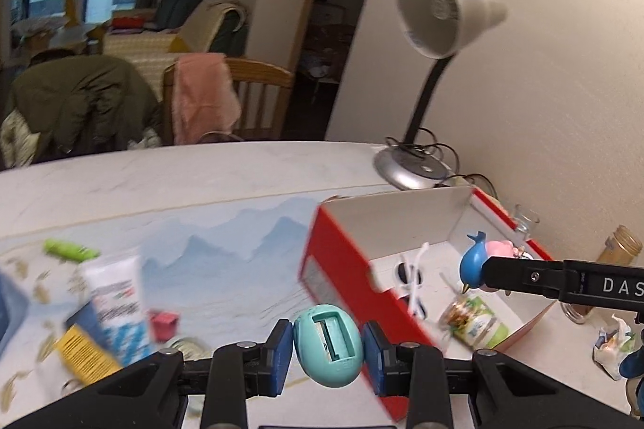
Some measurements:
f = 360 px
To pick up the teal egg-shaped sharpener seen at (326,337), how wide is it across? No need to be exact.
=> About 1 in, judging by the image.
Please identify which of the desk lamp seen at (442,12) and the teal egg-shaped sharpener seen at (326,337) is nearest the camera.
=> Should be the teal egg-shaped sharpener.
